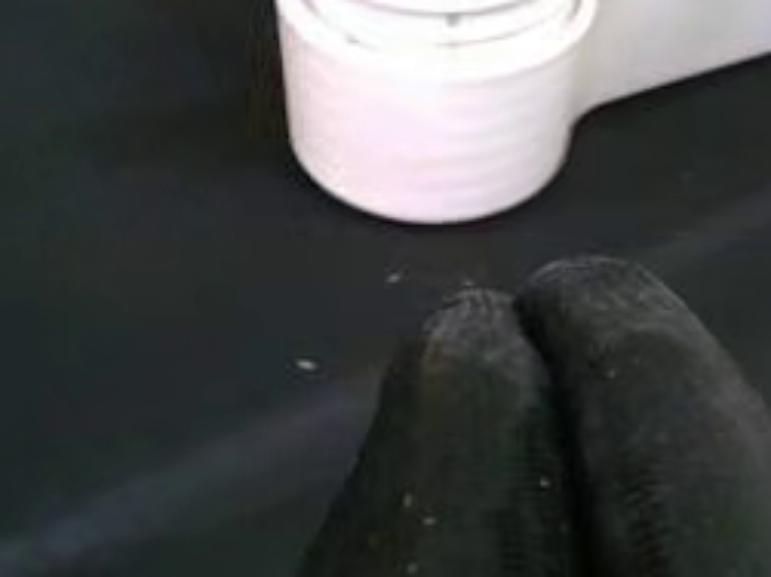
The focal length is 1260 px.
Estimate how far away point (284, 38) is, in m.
0.223
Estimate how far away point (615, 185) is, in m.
0.244
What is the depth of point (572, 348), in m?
0.081
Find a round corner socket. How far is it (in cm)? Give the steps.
Pixel: (431, 133)
Endpoints: (288, 78), (577, 112)
Size in pixels = sqrt((577 - 288)**2 + (112 - 78)**2) = 291 px
True size ~ 5.4 cm
Depth = focal length * true size / size in pixels = 1260 * 5.4 / 291 = 23.4 cm
